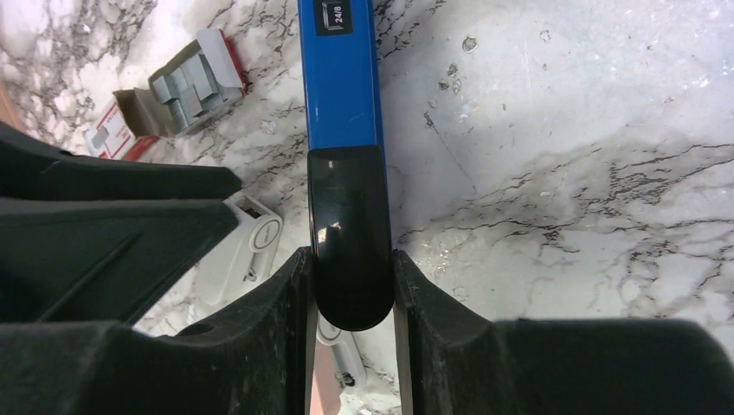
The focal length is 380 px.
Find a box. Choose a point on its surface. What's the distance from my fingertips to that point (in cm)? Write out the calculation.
Where the fingertips would meet: pixel (355, 257), depth ≈ 14.9 cm
Box: pixel (197, 84), depth ≈ 22.3 cm
Ahead = object depth - fingertip depth = 22.3 - 14.9 = 7.4 cm
Right of the fingertips ≈ -9.7 cm
Down from the fingertips ≈ -9.4 cm
Total distance = √(ahead² + right² + down²) = √(7.4² + (-9.7)² + (-9.4)²) = 15.4 cm
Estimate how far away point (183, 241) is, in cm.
14.9
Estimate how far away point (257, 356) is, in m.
0.07
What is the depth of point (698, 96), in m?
0.12
